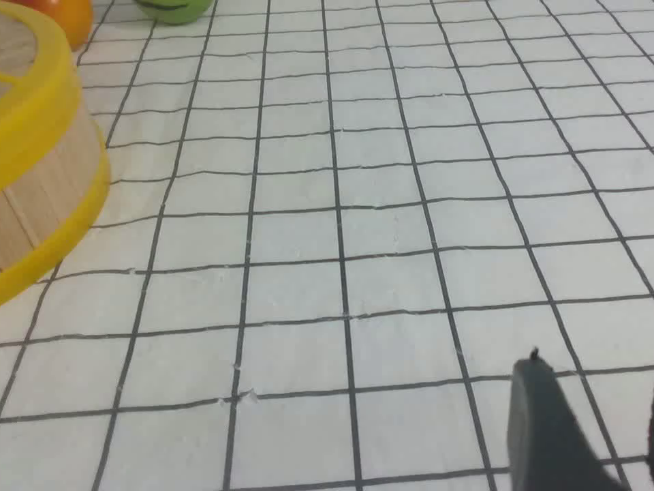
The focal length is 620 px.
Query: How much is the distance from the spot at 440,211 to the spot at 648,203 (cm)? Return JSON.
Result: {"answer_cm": 11}
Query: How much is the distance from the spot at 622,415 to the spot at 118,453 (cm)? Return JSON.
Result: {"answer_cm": 19}
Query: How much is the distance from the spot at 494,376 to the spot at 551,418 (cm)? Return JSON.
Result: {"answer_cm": 17}
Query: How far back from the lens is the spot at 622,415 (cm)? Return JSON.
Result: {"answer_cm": 23}
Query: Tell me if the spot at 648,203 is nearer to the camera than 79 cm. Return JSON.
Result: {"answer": true}
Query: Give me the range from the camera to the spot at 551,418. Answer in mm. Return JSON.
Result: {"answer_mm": 91}
